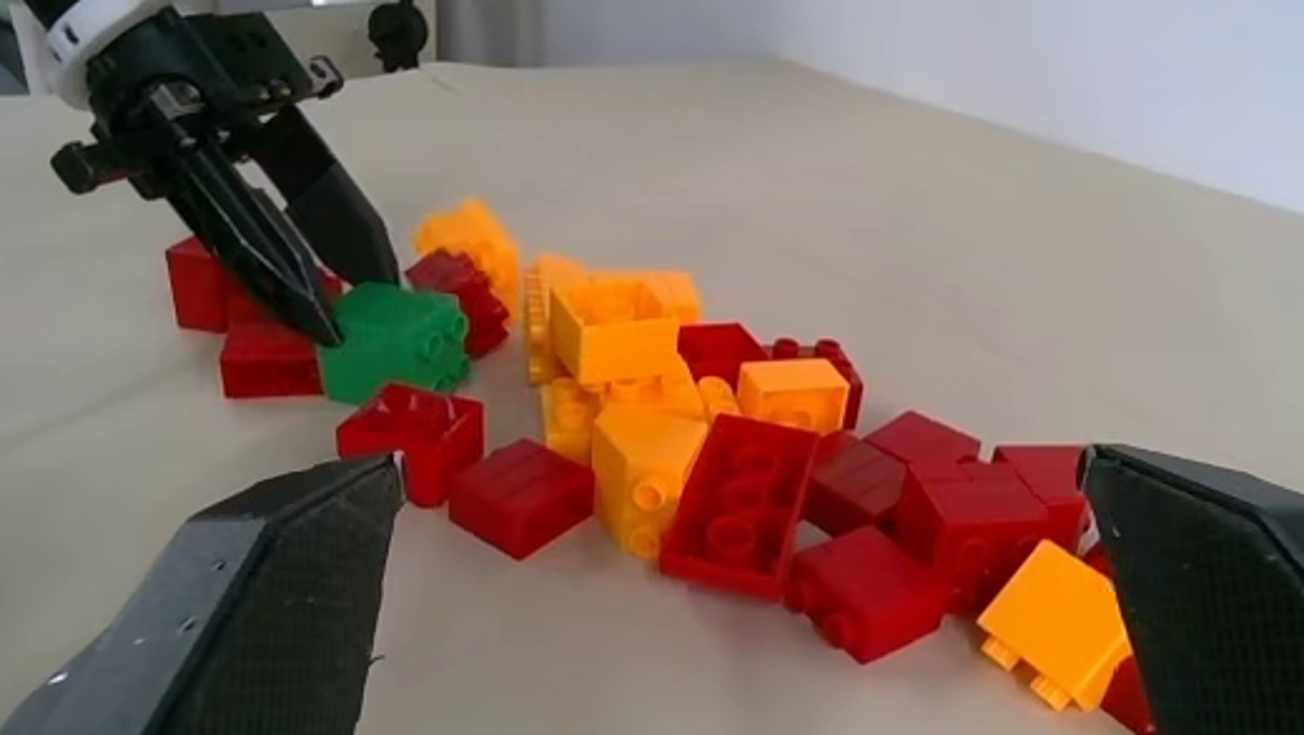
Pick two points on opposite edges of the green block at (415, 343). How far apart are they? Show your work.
Physical size: about 3.9 cm
Opposite edges: (344, 343), (462, 343)
Size in the image = 462 - 344 = 118 px
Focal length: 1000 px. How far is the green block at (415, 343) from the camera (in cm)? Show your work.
Depth = focal length * physical size / size in the image = 1000 * 3.9 / 118 = 33.1 cm
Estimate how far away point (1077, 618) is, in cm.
24.2
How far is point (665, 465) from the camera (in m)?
0.266
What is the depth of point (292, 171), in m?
0.339
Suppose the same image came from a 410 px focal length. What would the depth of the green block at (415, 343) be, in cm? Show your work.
Depth = focal length * physical size / size in the image = 410 * 3.9 / 118 = 13.6 cm
